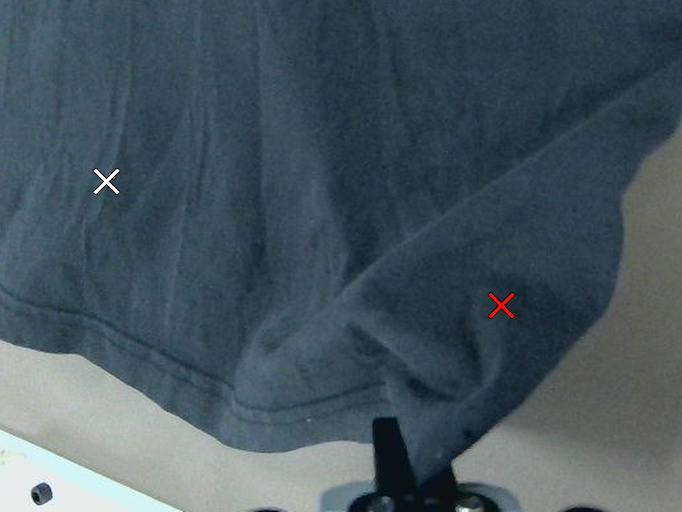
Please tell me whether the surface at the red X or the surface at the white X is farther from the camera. surface at the white X
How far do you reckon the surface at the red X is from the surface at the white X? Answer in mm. 160
